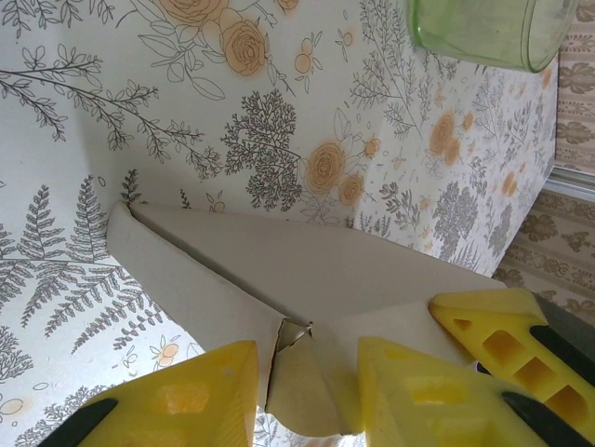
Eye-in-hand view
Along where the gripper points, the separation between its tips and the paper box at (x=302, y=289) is 0.035 m.
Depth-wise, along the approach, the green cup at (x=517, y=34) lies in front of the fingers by 0.175 m.
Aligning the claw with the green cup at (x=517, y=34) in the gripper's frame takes 0.128 m right and 0.080 m up.
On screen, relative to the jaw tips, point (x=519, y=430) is lower.
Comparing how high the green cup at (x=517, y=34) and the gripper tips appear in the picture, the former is higher.
